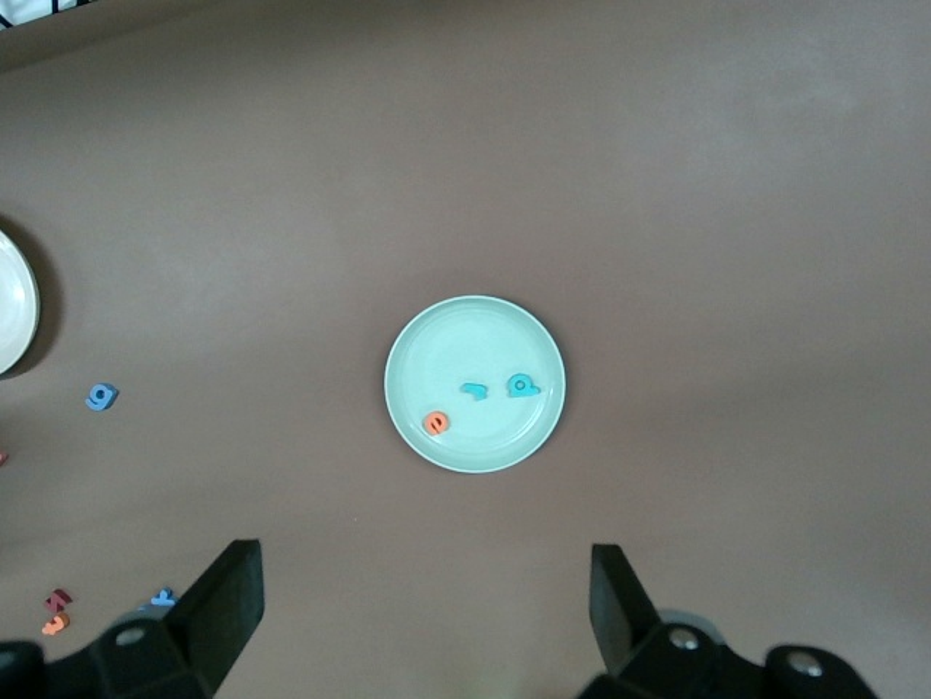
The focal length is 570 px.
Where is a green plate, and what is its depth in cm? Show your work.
Position in the image: (466, 344)
Edge pixels: (384, 385), (566, 385)
Span in the image = 566 - 384 = 182 px
Physical span ≈ 20.1 cm
Depth = focal length × physical span / span in the image = 570 × 20.1 / 182 = 63.0 cm
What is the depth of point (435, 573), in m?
0.679
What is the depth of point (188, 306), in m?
0.641
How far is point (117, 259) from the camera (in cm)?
63.6
